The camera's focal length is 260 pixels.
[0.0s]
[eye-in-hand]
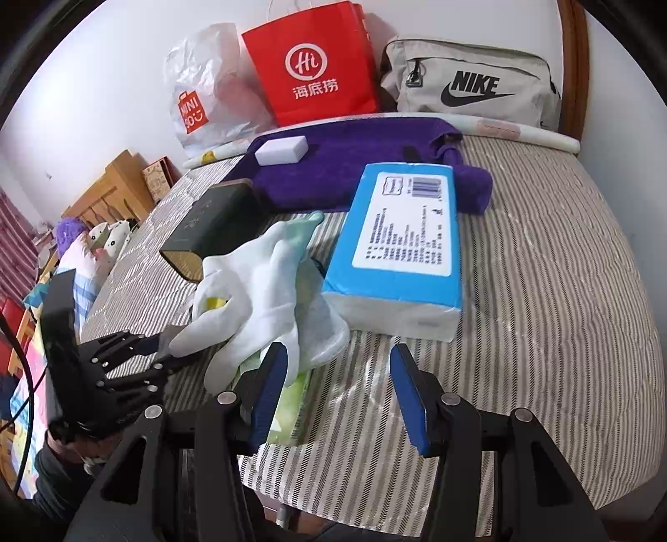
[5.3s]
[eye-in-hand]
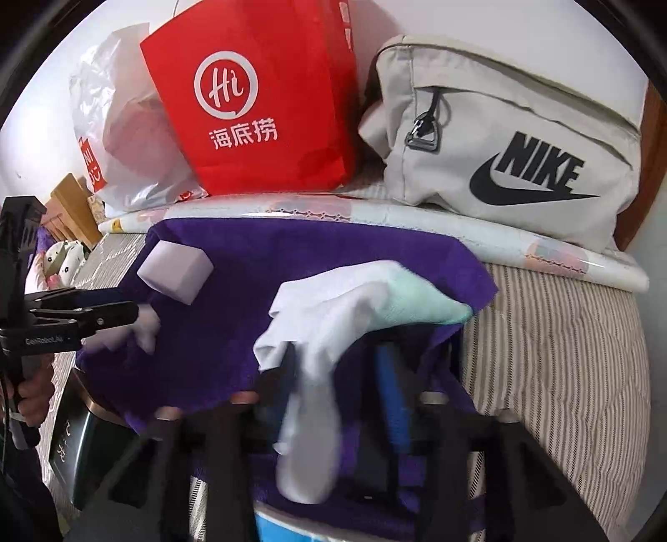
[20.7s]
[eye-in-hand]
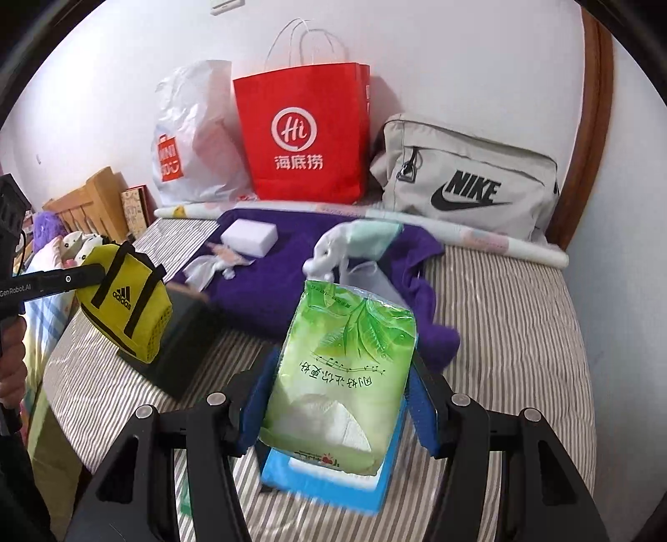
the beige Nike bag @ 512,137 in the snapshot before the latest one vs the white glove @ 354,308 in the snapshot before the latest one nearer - The white glove.
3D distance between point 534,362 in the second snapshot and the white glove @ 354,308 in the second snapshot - 165 mm.
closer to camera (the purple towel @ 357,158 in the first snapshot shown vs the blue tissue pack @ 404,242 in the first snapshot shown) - The blue tissue pack.
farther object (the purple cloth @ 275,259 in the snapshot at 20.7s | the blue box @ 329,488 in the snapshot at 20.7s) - The purple cloth.
